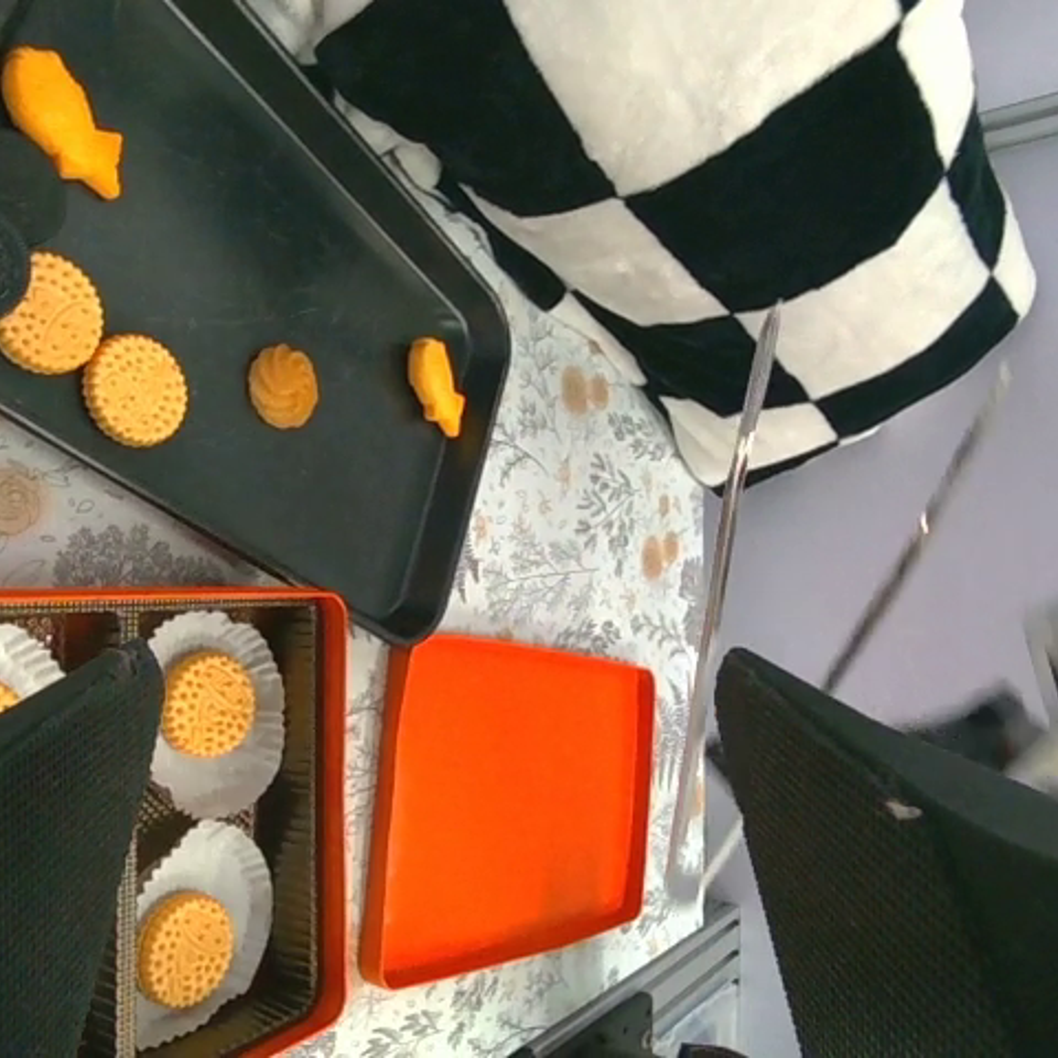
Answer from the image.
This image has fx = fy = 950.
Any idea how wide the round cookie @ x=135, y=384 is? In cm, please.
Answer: 4.6 cm
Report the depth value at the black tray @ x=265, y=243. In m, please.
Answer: 0.485 m
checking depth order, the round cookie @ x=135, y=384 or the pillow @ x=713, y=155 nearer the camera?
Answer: the round cookie
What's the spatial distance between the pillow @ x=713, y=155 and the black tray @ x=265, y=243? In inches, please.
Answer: 9.2 in
